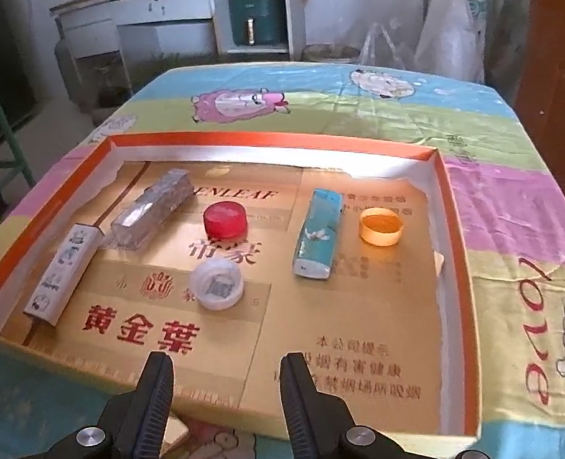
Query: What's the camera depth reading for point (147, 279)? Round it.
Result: 23 centimetres
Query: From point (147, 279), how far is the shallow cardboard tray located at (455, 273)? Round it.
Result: 19 centimetres
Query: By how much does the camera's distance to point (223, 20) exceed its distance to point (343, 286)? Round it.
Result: 130 centimetres
